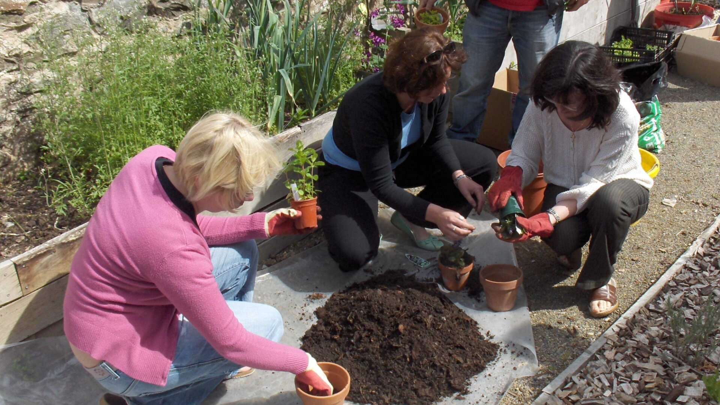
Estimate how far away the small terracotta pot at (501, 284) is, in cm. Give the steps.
Edges: (500, 264), (500, 311)
True size ≈ 21.8 cm
Size in the image = 311 − 264 = 47 px
Focal length ≈ 590 px
Depth = focal length × true size ÷ size in the image = 590 × 21.8 ÷ 47 = 273.7 cm
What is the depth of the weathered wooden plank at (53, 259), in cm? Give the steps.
Edges: (11, 260), (86, 223)
True size ≈ 32.0 cm
Size in the image = √((86 − 11)² + (260 − 223)²) = 84 px
Depth = focal length × true size ÷ size in the image = 590 × 32.0 ÷ 84 = 224.8 cm
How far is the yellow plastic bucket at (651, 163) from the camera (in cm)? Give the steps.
Edges: (639, 149), (658, 173)
True size ≈ 17.1 cm
Size in the image = √((658 − 639)² + (173 − 149)²) = 31 px
Depth = focal length × true size ÷ size in the image = 590 × 17.1 ÷ 31 = 325.5 cm
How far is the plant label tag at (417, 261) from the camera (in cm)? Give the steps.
Edges: (405, 255), (430, 265)
True size ≈ 14.0 cm
Size in the image = √((430 − 405)² + (265 − 255)²) = 27 px
Depth = focal length × true size ÷ size in the image = 590 × 14.0 ÷ 27 = 305.9 cm
